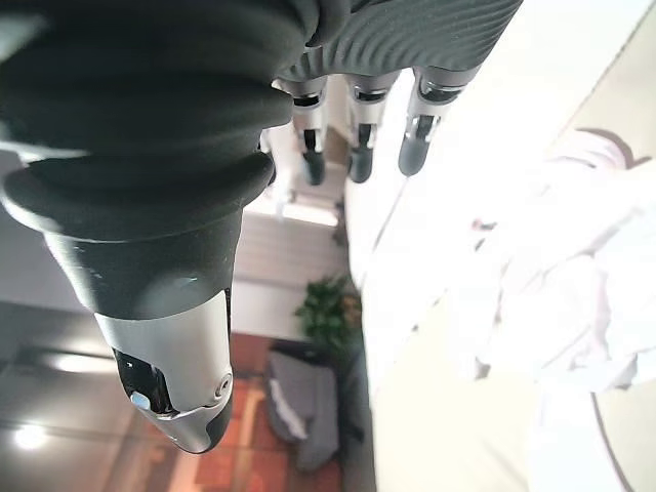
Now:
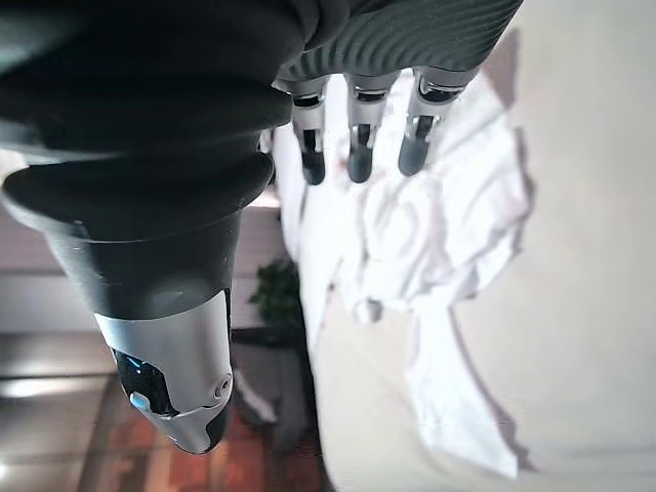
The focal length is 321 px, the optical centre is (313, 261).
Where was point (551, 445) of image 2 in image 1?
out of view
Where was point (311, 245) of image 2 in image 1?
[388, 280]
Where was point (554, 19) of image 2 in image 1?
out of view
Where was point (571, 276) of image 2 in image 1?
out of view
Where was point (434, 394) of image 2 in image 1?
[555, 471]
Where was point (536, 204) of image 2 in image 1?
out of view
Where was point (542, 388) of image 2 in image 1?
out of view
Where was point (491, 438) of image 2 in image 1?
out of view
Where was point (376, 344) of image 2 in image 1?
[477, 403]
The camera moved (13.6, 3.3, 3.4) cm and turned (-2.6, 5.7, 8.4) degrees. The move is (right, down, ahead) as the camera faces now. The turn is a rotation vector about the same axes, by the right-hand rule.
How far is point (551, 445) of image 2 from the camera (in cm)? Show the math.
Match in image 1: out of view, so can't triangulate
Depth by eye ≈ 29.1 cm
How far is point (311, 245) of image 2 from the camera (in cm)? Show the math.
Match in image 1: (388, 280)
Lens distortion: small
Without the rotation = (388, 280) rotated by (2.6, -5.7, -8.4) degrees = (356, 257)
Disparity in x = 356 - 311 = 45 px
Pixels from centre = 356 - 313 = 43 px
Depth = (focal length * move right - pixels from centre * move ahead) / disparity = (321 * 13.6 - 43 * 3.4) / 45 = (4365.6 - 146.2) / 45 = 4219.4 / 45 = 93.8 cm
